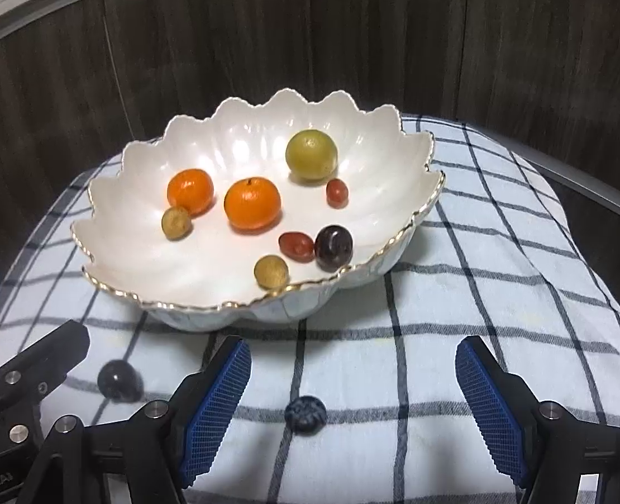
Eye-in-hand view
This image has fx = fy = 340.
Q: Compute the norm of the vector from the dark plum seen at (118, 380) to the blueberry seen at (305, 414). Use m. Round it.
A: 0.11 metres
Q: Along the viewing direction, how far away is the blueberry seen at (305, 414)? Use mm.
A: 159 millimetres
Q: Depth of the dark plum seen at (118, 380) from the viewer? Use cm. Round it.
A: 17 centimetres
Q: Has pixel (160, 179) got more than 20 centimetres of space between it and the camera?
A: yes
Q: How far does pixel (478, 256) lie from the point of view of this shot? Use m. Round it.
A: 0.24 metres
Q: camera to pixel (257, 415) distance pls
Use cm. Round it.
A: 17 centimetres
